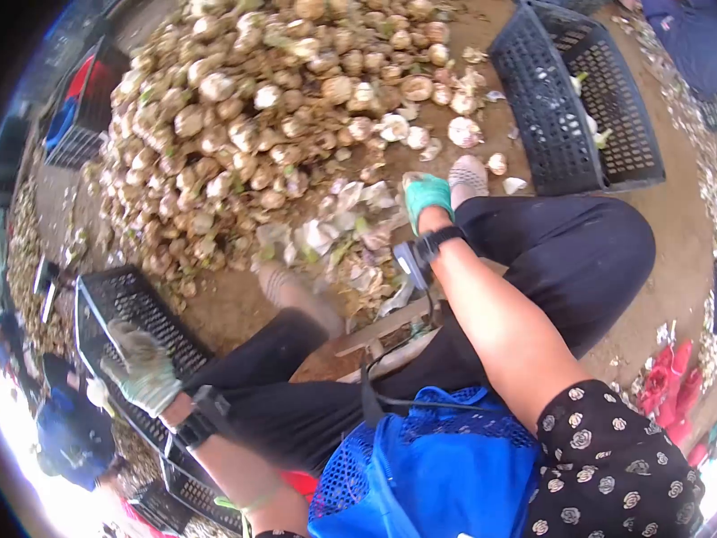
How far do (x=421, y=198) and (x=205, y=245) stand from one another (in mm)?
447

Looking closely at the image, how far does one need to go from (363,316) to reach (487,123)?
0.533m

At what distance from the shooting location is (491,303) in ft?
0.791

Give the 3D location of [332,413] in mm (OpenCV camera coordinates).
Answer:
(-42, 201, 346)

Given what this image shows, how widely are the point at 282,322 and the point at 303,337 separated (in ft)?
0.211

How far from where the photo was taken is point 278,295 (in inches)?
22.67

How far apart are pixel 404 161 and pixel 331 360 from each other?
47.4cm

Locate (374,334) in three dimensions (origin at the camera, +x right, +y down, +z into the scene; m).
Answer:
(0.033, 0.142, 0.586)

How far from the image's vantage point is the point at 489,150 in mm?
542

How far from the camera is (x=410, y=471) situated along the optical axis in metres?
0.161

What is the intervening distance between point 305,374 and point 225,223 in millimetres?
399

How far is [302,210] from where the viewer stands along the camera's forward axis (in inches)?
22.82

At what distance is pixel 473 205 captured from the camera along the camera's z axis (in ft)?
1.459

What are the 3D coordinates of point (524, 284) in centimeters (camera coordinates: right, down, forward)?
(18.6, 1.8, 27.1)

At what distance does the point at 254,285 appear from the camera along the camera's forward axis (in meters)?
0.616

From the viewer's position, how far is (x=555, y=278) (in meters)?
0.233

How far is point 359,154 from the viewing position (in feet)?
1.834
